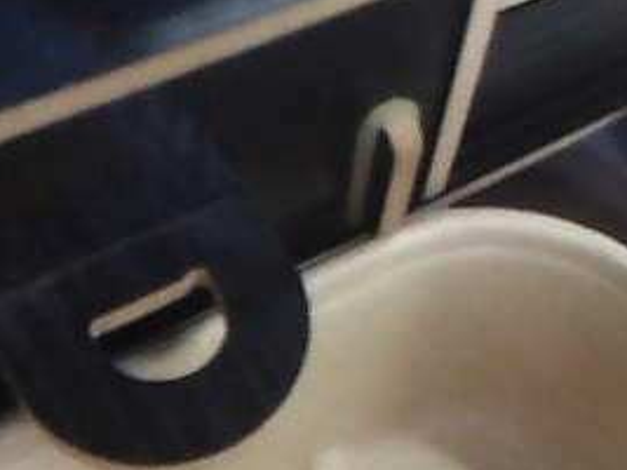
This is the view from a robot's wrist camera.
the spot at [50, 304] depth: 130 mm
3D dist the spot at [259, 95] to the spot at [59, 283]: 33 mm
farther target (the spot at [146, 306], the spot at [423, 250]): The spot at [423, 250]
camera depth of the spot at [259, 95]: 124 mm
